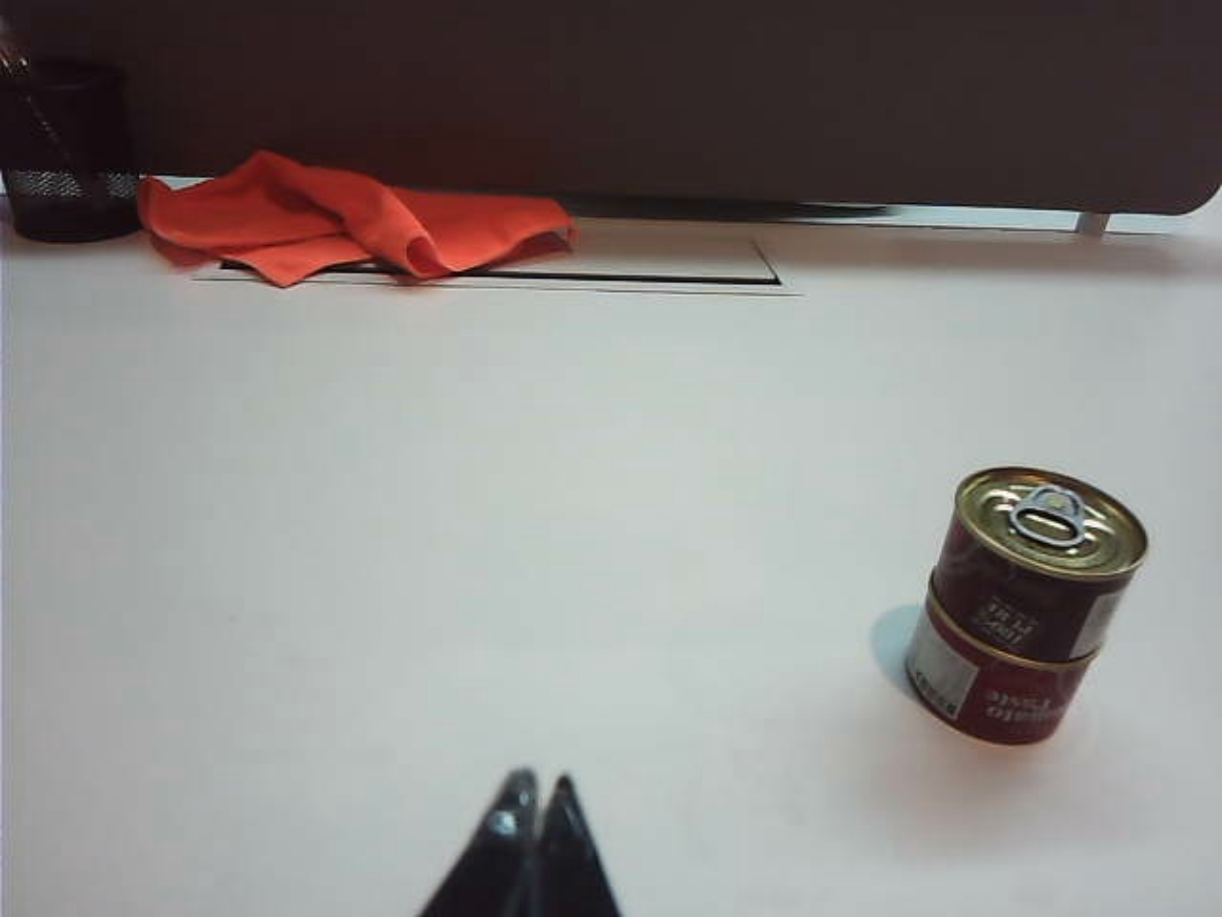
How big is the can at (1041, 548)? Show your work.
Real size ~ 5.8 cm
Edges: (1005, 651), (1067, 476)
Size in the image = sqrt((1067 - 1005)**2 + (651 - 476)**2) = 186 px
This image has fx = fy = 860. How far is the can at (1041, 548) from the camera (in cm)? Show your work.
Depth = focal length * real size / size in the image = 860 * 5.8 / 186 = 26.8 cm
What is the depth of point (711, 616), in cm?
32.1
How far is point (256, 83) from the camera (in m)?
0.607
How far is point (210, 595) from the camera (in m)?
0.312
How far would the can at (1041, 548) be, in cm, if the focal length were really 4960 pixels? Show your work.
Depth = focal length * real size / size in the image = 4960 * 5.8 / 186 = 154.7 cm
